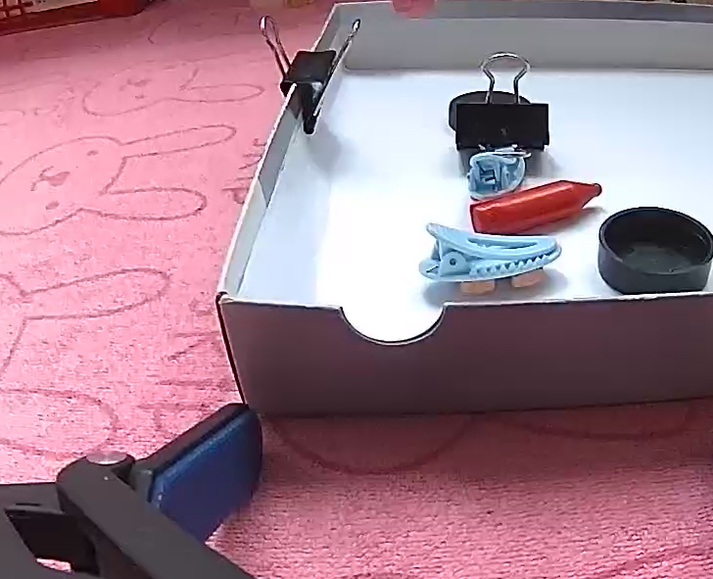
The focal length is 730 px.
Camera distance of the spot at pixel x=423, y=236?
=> 0.226 meters.
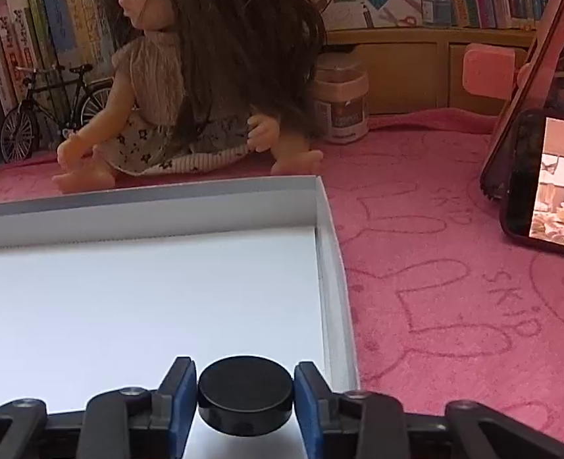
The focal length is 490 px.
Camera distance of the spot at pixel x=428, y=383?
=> 0.192 meters.
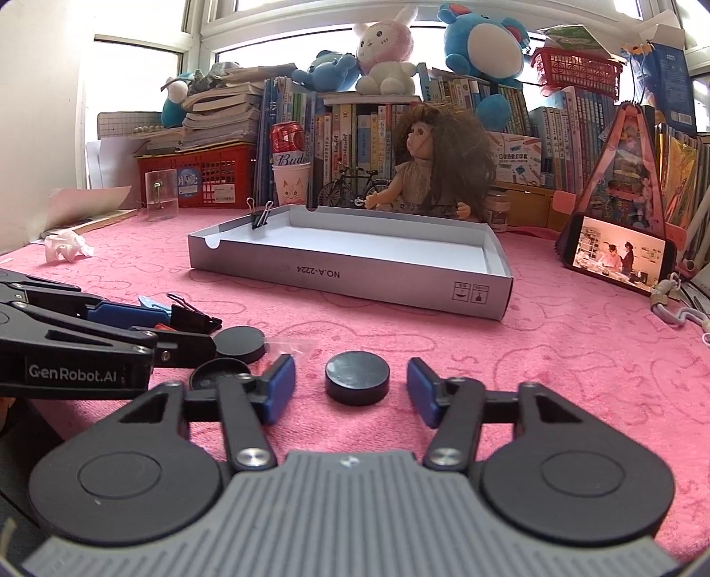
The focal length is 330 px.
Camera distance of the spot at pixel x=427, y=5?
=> 0.608 meters.
